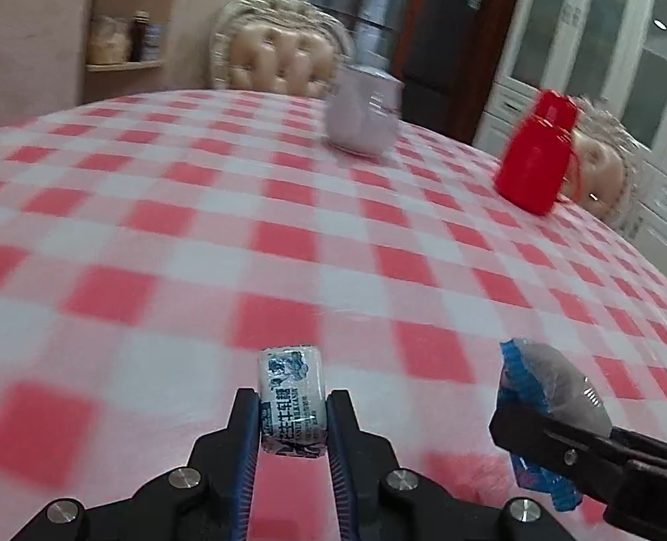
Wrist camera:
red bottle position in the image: (537, 152)
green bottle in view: nope
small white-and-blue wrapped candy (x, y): (291, 401)
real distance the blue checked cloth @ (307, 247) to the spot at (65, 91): blue checked cloth not visible
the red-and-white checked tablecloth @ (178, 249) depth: 29.3 cm
